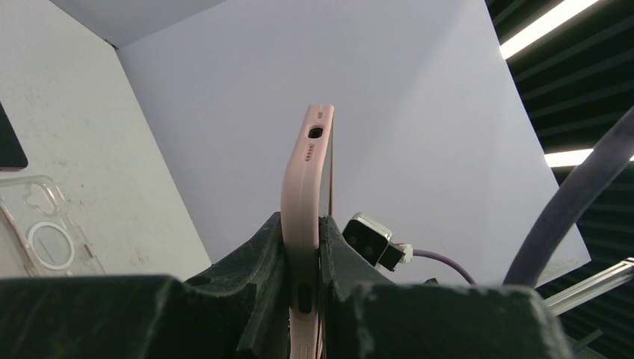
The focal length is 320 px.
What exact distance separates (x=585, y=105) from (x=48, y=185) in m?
2.237

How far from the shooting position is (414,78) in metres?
0.845

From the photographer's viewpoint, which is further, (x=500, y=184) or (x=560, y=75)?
(x=560, y=75)

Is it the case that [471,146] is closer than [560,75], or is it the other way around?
[471,146]

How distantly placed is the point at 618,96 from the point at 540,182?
3.692 ft

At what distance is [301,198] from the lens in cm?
9.9

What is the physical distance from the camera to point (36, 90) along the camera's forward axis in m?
0.426

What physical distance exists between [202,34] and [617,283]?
1180 mm

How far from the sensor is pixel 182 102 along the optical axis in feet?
2.642

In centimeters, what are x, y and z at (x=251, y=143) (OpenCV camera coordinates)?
(-15.9, -9.9, 80.9)

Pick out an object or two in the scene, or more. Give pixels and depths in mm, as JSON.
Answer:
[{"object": "pink case", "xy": [305, 179], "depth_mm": 101}]

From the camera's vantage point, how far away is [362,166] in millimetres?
829

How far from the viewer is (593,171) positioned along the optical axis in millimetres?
93

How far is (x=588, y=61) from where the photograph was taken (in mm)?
1606

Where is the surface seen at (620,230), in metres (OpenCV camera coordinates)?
(2.070, 0.319, 2.165)

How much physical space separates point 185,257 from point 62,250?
0.960ft

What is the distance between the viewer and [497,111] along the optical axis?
865 mm

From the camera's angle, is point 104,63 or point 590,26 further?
point 590,26
